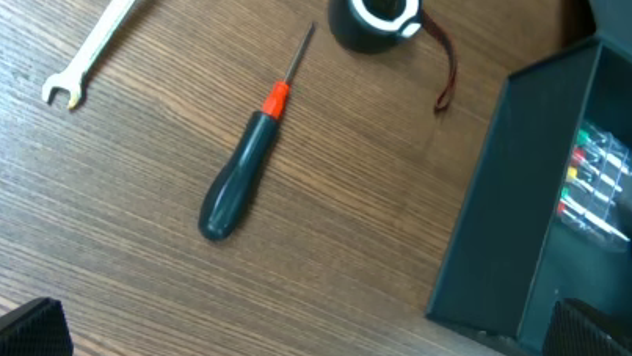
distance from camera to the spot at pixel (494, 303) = 10.7in
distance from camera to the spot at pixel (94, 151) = 10.8in
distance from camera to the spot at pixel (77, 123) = 10.8in
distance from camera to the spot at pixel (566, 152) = 10.7in
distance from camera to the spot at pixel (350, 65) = 12.9in
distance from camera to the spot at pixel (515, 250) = 10.9in
